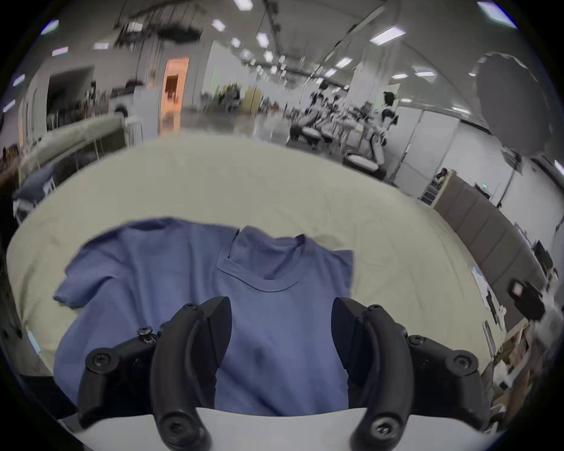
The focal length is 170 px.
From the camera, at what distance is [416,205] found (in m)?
0.988

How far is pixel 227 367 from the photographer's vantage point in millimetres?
128

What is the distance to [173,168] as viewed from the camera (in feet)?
1.273

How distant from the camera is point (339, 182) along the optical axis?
682mm

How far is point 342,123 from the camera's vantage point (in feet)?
11.517

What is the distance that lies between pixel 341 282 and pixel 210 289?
19.5cm

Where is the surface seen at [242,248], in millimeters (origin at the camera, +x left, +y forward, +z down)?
(58, 247, 35)

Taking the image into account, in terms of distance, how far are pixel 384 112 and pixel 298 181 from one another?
244.5 cm

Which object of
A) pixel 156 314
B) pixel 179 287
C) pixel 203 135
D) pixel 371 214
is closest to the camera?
pixel 156 314

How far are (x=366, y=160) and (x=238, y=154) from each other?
8.132ft

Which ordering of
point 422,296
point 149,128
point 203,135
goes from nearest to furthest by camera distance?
1. point 422,296
2. point 203,135
3. point 149,128

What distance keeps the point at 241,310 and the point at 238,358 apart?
5.9cm

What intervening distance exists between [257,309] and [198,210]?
8.35 inches

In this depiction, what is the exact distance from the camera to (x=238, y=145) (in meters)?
0.672

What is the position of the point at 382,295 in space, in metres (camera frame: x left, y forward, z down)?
(-0.191, 0.271, 0.134)

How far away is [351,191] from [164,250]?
2.123 feet

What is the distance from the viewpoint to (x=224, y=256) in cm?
23.0

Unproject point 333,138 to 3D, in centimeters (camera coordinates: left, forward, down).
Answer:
(-153.1, 445.7, -254.7)

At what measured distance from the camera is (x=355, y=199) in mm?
583

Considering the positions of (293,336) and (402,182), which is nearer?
(293,336)

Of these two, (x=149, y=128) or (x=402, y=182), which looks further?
(x=402, y=182)

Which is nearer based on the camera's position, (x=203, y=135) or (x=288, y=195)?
(x=288, y=195)

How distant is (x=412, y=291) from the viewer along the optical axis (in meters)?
0.304
